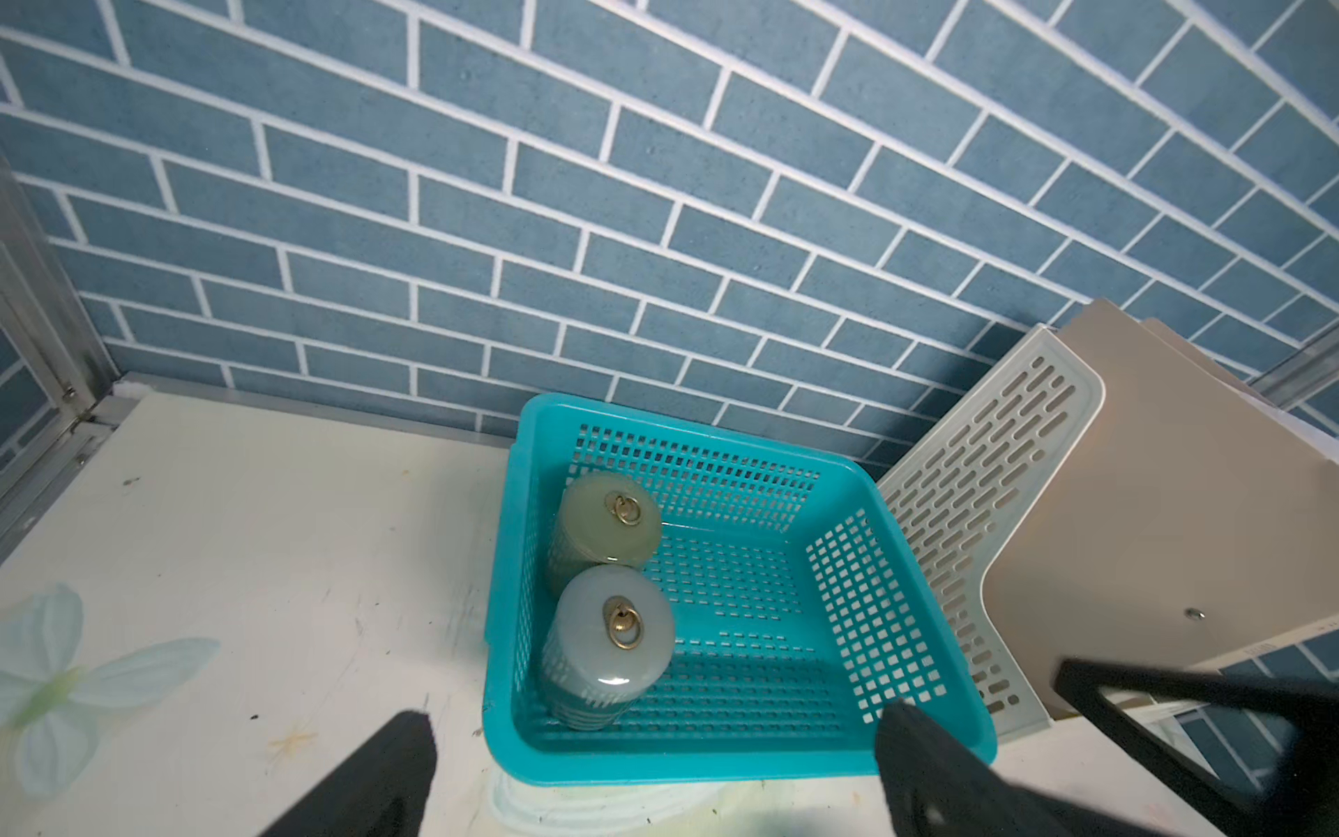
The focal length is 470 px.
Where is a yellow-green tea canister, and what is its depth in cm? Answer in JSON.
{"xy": [609, 522], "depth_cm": 34.6}
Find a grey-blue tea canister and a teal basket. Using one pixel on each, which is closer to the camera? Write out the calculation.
Grey-blue tea canister: at (609, 641), depth ≈ 28.8 cm
Teal basket: at (651, 760), depth ≈ 24.5 cm
Comparison: 24.5 < 28.8
Answer: teal basket
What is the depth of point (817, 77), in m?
0.314
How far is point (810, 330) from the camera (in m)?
0.454
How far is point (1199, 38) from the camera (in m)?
0.317
